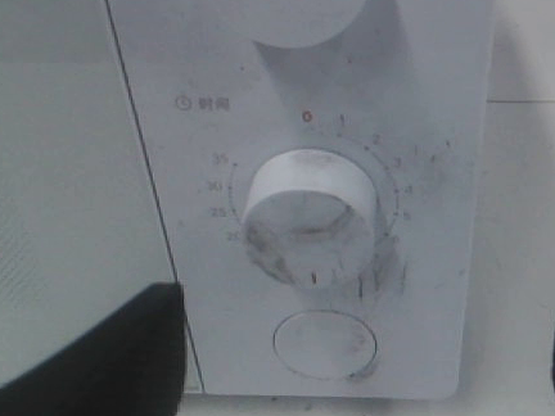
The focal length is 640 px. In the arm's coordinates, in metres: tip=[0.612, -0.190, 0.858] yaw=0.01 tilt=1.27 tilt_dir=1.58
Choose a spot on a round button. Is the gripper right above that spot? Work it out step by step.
Round button: at (325, 343)
Going straight down, the gripper lands: below the picture
Gap right in the picture ≈ -0.013 m
Gap up in the picture ≈ 0.059 m
Picture right, in the arm's axes = (cos(yaw), sin(yaw)) = (cos(0.01), sin(0.01)) = (1.000, 0.010)
Picture up, in the arm's axes = (-sin(yaw), cos(yaw)) = (-0.010, 1.000)
Move = gap right × picture right + gap up × picture up = -0.013 × (1.000, 0.010) + 0.059 × (-0.010, 1.000) = (-0.014, 0.059) m
New position = tip + move = (0.612, -0.190) + (-0.014, 0.059) = (0.598, -0.131) m
Length of the move = √((-0.014)² + 0.059²) = 0.061 m
Lined up (within 0.02 m)? 0.061 ≥ 0.02, so no
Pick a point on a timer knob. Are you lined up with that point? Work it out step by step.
Timer knob: at (310, 220)
Going straight down, the gripper lands: below the picture
Gap right in the picture ≈ -0.015 m
Gap up in the picture ≈ 0.048 m
Picture right, in the arm's axes = (cos(yaw), sin(yaw)) = (cos(0.01), sin(0.01)) = (1.000, 0.010)
Picture up, in the arm's axes = (-sin(yaw), cos(yaw)) = (-0.010, 1.000)
Move = gap right × picture right + gap up × picture up = -0.015 × (1.000, 0.010) + 0.048 × (-0.010, 1.000) = (-0.015, 0.048) m
New position = tip + move = (0.612, -0.190) + (-0.015, 0.048) = (0.597, -0.142) m
Length of the move = √((-0.015)² + 0.048²) = 0.050 m
Lined up (within 0.02 m)? 0.050 ≥ 0.02, so no
